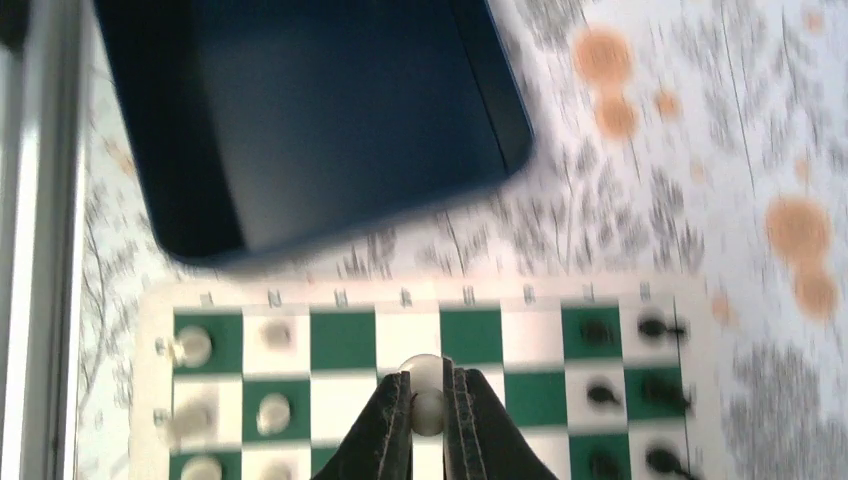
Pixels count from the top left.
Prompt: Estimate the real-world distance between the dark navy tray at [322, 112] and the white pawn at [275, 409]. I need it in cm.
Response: 17.3

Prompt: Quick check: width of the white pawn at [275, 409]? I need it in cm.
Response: 1.7

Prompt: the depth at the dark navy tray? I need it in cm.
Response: 25.9

